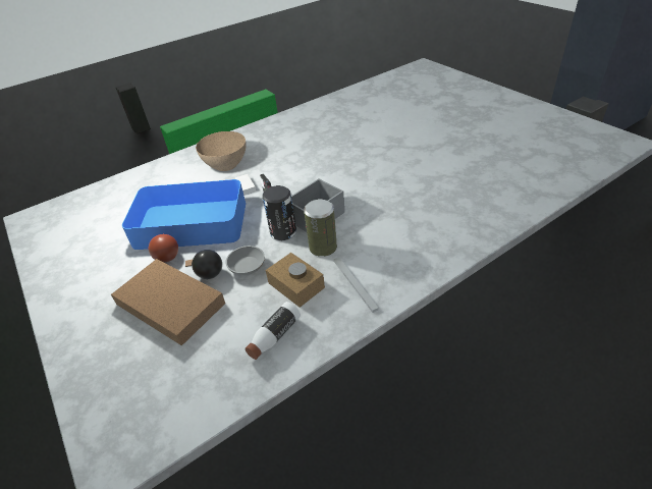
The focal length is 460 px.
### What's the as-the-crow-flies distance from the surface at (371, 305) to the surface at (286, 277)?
Approx. 18.5cm.

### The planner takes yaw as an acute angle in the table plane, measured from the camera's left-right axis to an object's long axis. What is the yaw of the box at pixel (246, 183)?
Approx. 66°.

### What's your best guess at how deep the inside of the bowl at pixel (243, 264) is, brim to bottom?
Approx. 2.0cm.

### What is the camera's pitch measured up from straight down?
Approx. 48°.

